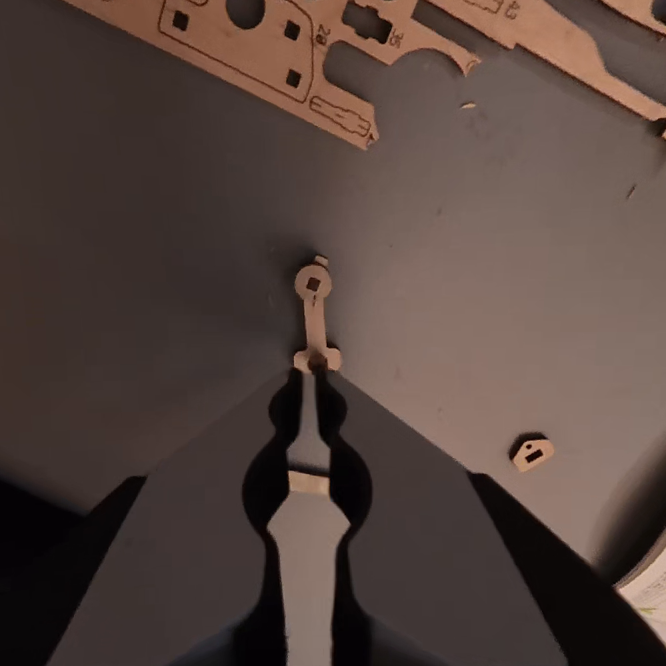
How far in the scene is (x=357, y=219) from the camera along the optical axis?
162mm

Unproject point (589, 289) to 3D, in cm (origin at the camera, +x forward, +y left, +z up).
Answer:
(17.6, -8.0, 1.2)

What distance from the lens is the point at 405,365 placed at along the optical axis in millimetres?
176

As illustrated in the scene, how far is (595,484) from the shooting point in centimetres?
19.5

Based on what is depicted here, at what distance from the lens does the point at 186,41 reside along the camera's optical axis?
0.472 ft

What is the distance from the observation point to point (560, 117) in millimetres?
162

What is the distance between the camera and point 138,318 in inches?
6.40

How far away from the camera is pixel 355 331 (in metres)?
0.171

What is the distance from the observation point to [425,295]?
0.559ft

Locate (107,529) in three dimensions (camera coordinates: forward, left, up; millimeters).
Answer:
(79, 36, -31)

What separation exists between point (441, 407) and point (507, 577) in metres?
0.109

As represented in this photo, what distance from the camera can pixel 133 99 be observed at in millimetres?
149

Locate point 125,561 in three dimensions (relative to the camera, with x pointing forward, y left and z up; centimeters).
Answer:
(7.3, 3.1, -3.4)
